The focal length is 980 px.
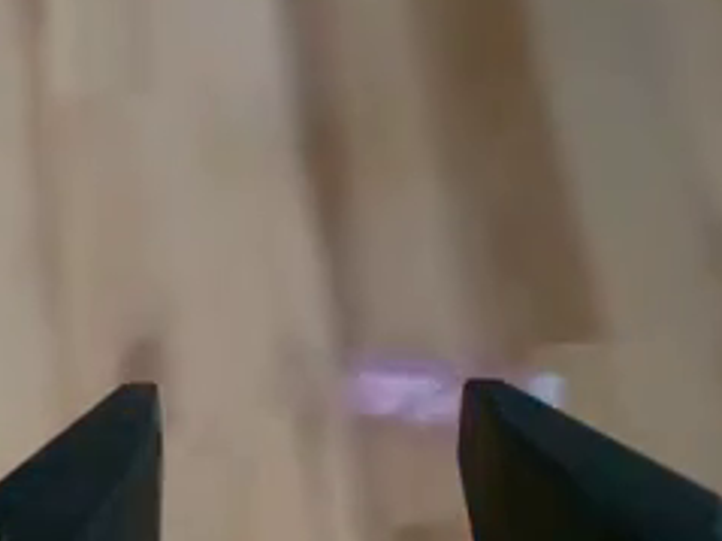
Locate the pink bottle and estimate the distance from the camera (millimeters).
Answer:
(412, 394), 319 millimeters

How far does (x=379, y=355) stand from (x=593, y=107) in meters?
0.111

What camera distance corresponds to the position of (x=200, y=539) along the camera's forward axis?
311 mm

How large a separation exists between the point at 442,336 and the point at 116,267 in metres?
0.114

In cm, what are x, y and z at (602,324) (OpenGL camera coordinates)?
(7.5, -1.7, -32.3)

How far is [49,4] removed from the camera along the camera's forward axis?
0.360 meters

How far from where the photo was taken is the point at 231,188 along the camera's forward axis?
33.9 cm

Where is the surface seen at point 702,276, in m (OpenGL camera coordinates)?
(0.106, -0.002, -0.325)

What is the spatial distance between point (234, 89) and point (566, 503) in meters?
0.286

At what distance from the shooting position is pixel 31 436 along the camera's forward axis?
12.62 inches

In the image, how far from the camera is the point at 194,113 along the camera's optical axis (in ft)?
1.138

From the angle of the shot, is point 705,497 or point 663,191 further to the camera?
point 663,191

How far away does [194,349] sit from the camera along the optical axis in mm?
326

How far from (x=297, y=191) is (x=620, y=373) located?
4.71 inches

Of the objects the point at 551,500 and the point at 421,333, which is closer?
the point at 551,500

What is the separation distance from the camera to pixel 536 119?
34.0 centimetres

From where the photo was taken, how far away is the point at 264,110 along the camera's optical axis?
34.6 centimetres

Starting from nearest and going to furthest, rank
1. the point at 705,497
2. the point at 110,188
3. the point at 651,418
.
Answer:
the point at 705,497
the point at 651,418
the point at 110,188
